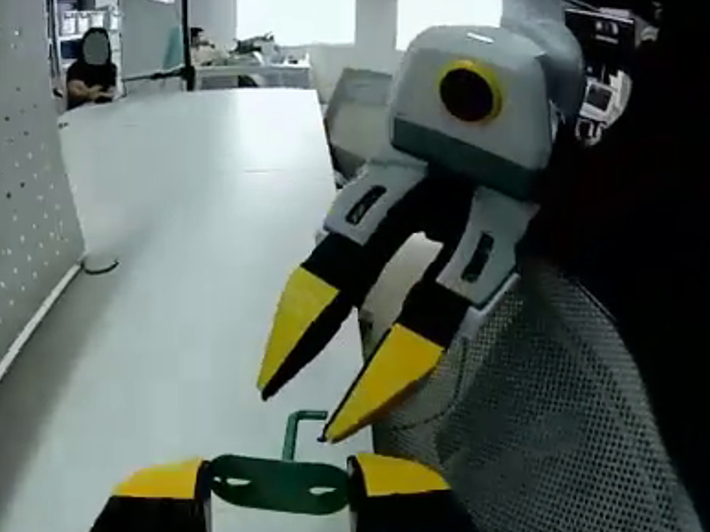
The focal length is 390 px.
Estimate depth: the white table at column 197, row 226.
Approximately 54.1 cm.
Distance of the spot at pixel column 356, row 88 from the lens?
About 128.5 cm from the camera.
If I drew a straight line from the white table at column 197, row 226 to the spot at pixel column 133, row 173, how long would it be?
approx 32.0 cm
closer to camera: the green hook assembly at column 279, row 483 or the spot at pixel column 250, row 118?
That would be the green hook assembly at column 279, row 483.
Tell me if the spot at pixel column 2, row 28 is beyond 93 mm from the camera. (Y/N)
Y
